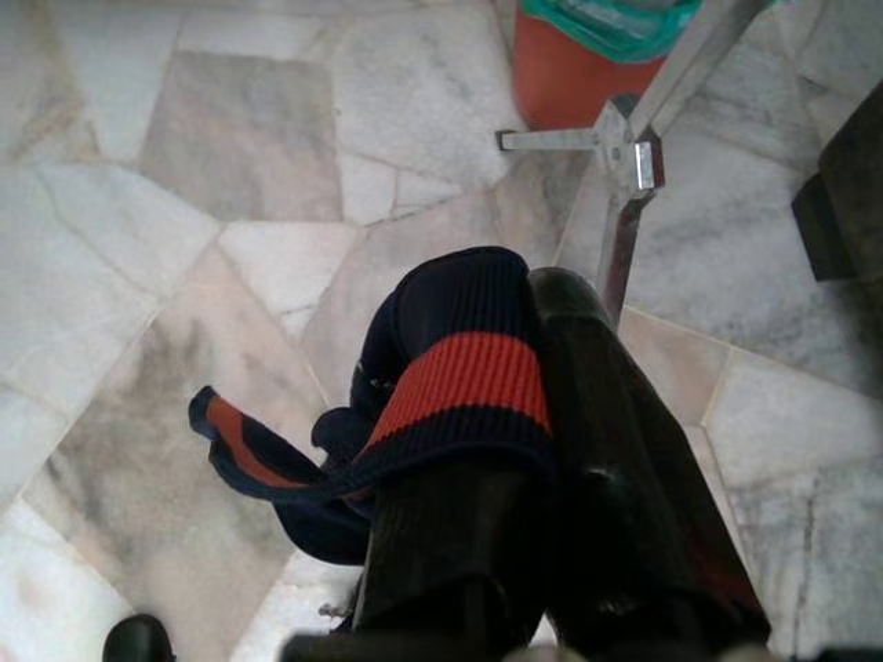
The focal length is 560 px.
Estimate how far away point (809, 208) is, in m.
0.75
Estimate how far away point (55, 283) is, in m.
0.71
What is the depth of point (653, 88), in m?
0.38
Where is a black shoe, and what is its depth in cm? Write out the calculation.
Pixel: (140, 637)
Opposite edges: (106, 637), (167, 637)
Size in pixels = 167 - 106 = 61 px
Real size ≈ 6.5 cm
Depth = focal length * real size / size in pixels = 560 * 6.5 / 61 = 59.7 cm
